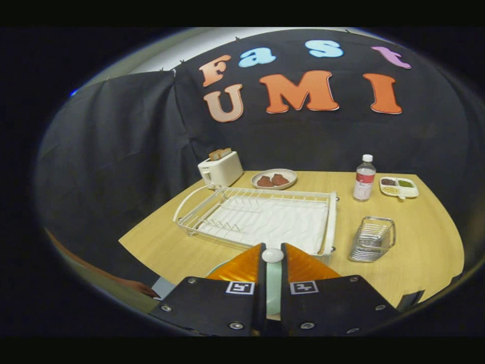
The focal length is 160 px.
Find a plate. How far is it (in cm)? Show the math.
Position in the image: (288, 173)
Endpoints: (251, 179), (296, 179)
Apparent size = 296 − 251 = 45 px
Physical size ≈ 19.8 cm
Depth = focal length × physical size ÷ apparent size = 160 × 19.8 ÷ 45 = 70.4 cm
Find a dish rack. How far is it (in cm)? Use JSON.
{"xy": [245, 216], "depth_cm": 51.0}
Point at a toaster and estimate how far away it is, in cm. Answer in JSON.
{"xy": [221, 171], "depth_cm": 65.1}
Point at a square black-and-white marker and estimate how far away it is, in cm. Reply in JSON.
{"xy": [238, 287], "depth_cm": 7.9}
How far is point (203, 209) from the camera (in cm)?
59.2
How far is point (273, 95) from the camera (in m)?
0.56
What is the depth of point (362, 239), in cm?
31.3
